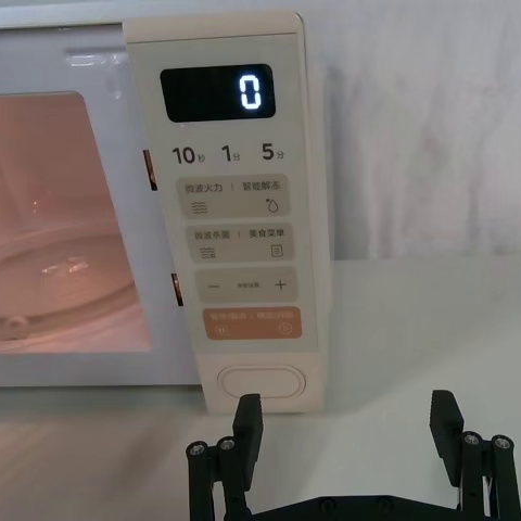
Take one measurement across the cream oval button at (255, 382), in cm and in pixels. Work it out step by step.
Real span ≈ 5.6 cm
Edge pixels: (218, 382), (304, 382)
Span in the image = 304 − 218 = 86 px
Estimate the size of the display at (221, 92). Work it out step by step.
Real span ≈ 5.1 cm
Edge pixels: (164, 96), (272, 90)
Span in the image = √((272 − 164)² + (96 − 90)²) = 108 px
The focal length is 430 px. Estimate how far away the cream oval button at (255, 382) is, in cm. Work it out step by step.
Distance = focal length × real span / span in the image = 430 × 5.6 / 86 = 28.0 cm
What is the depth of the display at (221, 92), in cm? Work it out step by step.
Distance = focal length × real span / span in the image = 430 × 5.1 / 108 = 20.3 cm
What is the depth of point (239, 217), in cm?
22.7
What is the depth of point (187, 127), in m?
0.21
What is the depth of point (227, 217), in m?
0.23
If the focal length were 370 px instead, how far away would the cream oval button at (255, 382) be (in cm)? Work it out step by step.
Distance = focal length × real span / span in the image = 370 × 5.6 / 86 = 24.1 cm
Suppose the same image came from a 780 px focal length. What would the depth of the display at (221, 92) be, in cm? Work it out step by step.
Distance = focal length × real span / span in the image = 780 × 5.1 / 108 = 36.8 cm
